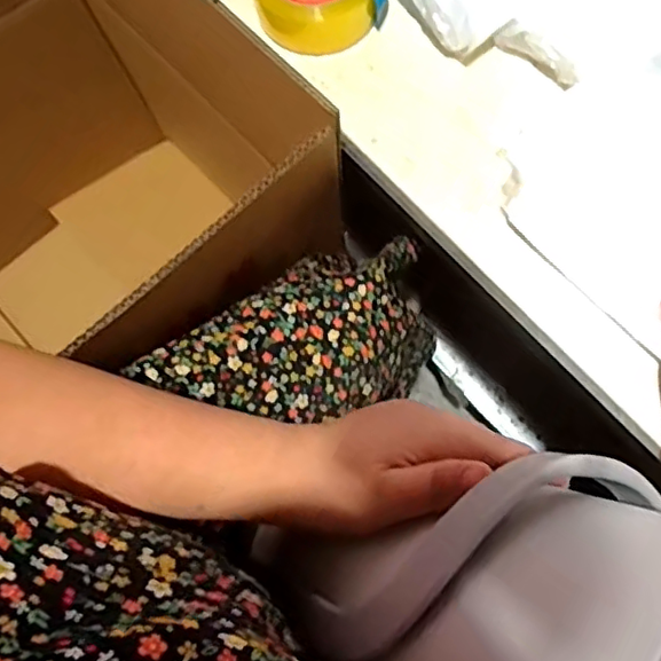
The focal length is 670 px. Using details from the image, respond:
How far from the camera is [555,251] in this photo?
509 millimetres

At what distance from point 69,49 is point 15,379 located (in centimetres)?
71.5

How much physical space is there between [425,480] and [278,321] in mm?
229

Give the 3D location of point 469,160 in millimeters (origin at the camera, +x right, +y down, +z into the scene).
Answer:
(117, -143, 538)

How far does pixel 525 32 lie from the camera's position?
52.5 cm

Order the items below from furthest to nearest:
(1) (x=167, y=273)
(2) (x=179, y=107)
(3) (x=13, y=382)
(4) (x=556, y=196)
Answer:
(2) (x=179, y=107) > (4) (x=556, y=196) > (1) (x=167, y=273) > (3) (x=13, y=382)

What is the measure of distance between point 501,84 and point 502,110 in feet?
0.08

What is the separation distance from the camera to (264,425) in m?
0.35

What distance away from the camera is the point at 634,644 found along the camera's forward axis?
0.667 ft

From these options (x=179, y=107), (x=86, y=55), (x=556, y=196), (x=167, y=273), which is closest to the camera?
(x=167, y=273)

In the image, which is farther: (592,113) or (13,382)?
(592,113)

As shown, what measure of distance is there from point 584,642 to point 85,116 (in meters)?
1.03

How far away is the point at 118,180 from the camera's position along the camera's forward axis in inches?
46.46

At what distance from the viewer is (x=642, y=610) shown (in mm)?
209

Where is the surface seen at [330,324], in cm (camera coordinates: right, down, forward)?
(0.2, -0.8, 51.9)

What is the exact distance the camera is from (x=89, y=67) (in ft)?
3.13

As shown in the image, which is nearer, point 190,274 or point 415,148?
point 190,274

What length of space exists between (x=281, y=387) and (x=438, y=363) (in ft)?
1.61

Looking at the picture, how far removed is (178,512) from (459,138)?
0.37 m

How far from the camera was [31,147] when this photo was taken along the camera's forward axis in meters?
1.01

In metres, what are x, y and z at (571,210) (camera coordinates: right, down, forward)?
(0.193, -0.098, 0.513)

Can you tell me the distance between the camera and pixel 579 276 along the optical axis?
1.641 ft

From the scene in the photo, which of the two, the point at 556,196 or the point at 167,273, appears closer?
the point at 167,273
